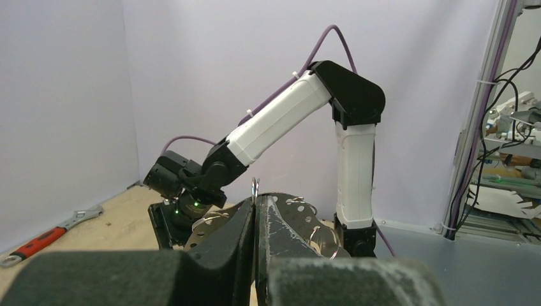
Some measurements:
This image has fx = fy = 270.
[request] Depth reading at the point at (21, 190)? Measure in inches. Number only.
[reply] 25.4
[request] Estimate the true distance between the point at (403, 152) and the point at (150, 133). Measure in inches. Number only.
[reply] 32.4
[request] i need the depth for the point at (125, 27)
Measure in inches. Number only.
[reply] 34.4
[request] Check whether the point at (150, 133) lies at a greater depth than the point at (138, 229). Reply YES or NO.
[reply] YES.
[request] How far does the point at (481, 218) lie from the point of view of this shot? Measure in inches. Number only.
[reply] 33.9
